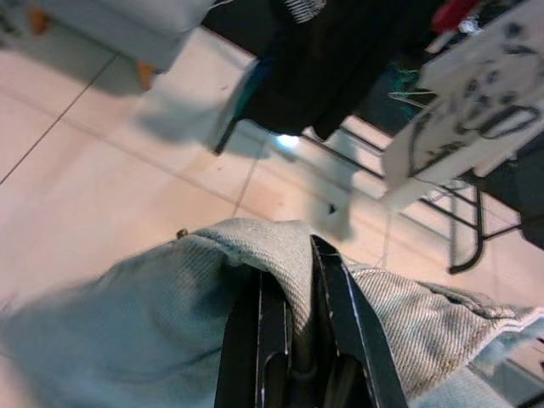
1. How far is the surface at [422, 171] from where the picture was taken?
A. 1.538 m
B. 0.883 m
B. 0.883 m
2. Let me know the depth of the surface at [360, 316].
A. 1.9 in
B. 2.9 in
B. 2.9 in
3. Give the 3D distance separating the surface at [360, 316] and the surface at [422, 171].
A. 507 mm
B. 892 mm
B. 892 mm
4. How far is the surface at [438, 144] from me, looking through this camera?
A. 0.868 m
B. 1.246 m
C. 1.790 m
A. 0.868 m
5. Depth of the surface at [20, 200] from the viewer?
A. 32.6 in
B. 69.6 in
A. 32.6 in
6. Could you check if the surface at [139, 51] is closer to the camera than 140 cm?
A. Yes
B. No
A. Yes
